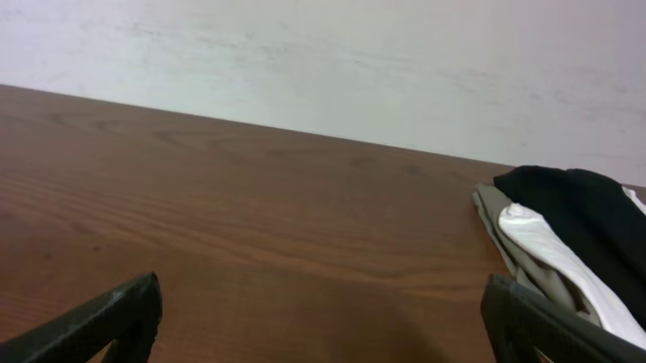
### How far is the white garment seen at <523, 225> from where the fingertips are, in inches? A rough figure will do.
14 in

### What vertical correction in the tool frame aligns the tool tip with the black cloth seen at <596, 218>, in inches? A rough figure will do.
5 in down

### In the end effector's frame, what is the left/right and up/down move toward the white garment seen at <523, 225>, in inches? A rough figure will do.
9 in to the right, 5 in down

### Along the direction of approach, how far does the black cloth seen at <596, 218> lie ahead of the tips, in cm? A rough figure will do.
25 cm

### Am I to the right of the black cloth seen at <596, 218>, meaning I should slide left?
no

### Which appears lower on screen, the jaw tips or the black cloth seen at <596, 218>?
the jaw tips

